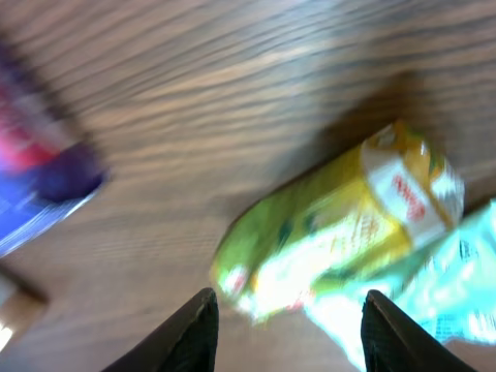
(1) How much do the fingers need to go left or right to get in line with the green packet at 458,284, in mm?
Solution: right by 89 mm
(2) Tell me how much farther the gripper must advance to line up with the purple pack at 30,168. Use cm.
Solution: 8.8 cm
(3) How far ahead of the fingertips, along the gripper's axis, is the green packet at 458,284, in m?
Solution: 0.066 m
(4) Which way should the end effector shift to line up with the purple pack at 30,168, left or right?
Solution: left
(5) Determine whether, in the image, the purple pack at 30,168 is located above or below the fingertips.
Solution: above
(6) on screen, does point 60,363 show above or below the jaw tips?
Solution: below
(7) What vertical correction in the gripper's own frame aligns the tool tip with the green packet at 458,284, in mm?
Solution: down by 49 mm
